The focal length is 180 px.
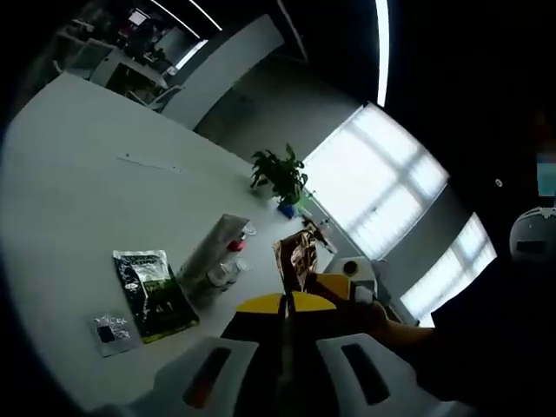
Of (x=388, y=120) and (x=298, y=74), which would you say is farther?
(x=298, y=74)

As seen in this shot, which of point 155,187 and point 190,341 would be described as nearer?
point 190,341

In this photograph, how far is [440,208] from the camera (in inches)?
73.18

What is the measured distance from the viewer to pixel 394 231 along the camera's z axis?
2.126 m

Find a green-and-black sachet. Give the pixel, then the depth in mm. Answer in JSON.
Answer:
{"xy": [155, 294], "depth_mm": 228}

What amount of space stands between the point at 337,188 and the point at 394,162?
0.937 meters

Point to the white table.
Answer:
(78, 191)

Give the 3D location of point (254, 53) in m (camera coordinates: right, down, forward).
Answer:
(-0.431, -2.525, 2.175)

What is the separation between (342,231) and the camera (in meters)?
2.403

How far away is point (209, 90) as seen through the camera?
7.612 feet

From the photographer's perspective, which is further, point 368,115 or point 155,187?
point 368,115

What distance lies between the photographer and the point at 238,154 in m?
2.985

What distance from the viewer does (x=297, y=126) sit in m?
2.701

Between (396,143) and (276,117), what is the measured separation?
1.955 meters

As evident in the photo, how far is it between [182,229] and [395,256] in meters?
2.486

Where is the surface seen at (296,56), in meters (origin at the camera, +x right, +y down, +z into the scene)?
(0.298, -2.989, 2.700)

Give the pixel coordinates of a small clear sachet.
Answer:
(111,331)

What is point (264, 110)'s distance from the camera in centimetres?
290.1

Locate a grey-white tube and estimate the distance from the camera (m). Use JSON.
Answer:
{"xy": [213, 248], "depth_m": 0.265}

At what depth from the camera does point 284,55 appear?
2.861 m

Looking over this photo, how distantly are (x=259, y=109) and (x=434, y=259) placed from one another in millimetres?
3696

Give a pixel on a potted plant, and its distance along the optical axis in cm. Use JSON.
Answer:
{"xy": [280, 178], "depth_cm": 108.1}

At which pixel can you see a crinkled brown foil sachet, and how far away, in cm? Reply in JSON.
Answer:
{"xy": [295, 254], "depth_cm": 12.9}
